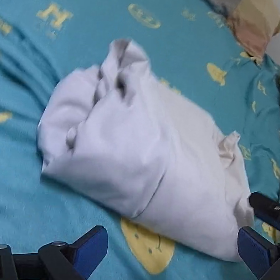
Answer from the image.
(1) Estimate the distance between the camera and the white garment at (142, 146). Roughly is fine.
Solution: 20 cm
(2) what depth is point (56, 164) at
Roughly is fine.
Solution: 20 cm
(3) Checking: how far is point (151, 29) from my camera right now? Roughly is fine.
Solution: 48 cm
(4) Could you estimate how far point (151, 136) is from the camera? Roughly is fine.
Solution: 20 cm
